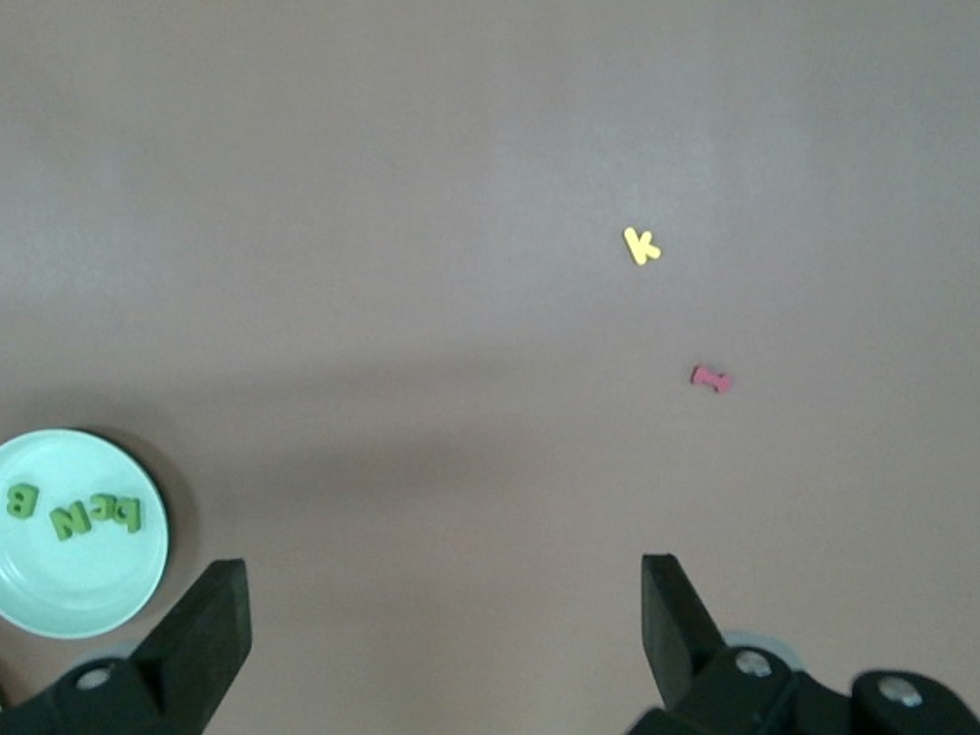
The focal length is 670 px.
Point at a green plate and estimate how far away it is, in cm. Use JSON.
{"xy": [56, 589], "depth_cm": 63.9}
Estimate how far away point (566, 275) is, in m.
0.602
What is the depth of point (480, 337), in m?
0.610
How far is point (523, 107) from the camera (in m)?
0.592
